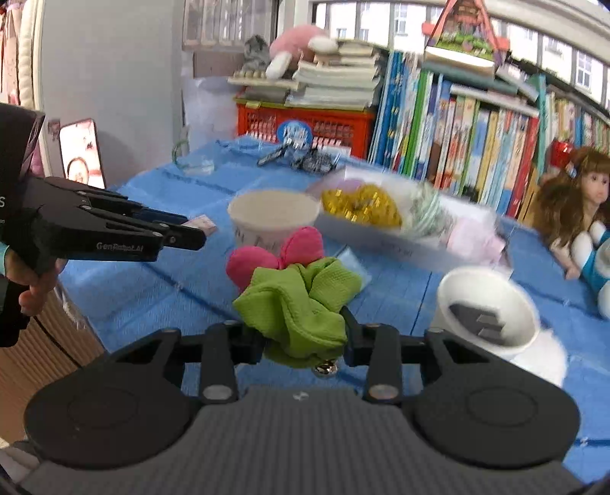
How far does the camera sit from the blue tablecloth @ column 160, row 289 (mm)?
261 millimeters.
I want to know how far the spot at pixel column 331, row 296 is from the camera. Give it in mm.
126 millimeters.
